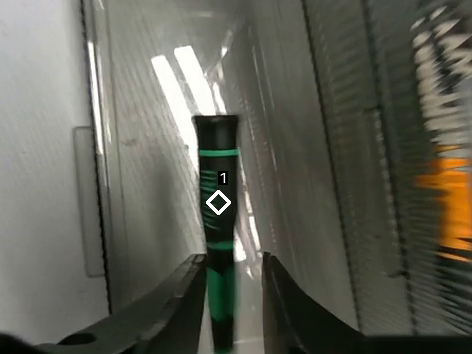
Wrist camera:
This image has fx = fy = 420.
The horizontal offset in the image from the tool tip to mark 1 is 0.004 meters to the left.
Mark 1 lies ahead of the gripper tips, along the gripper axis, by 0.007 meters.
